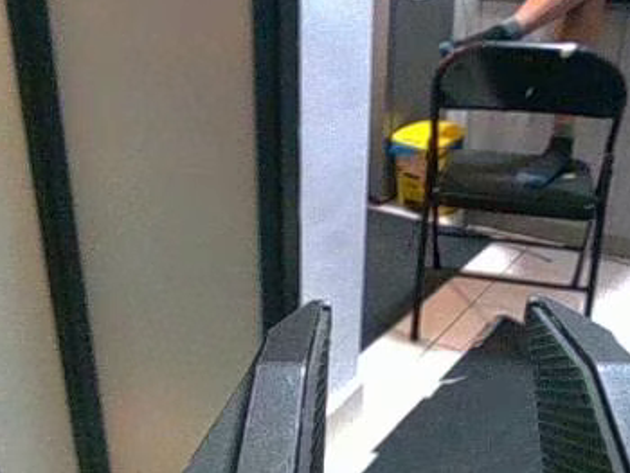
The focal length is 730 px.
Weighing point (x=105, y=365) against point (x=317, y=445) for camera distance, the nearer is point (x=317, y=445).
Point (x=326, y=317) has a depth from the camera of 10 cm.
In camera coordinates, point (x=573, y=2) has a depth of 151 cm.
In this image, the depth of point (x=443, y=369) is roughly 152 cm.
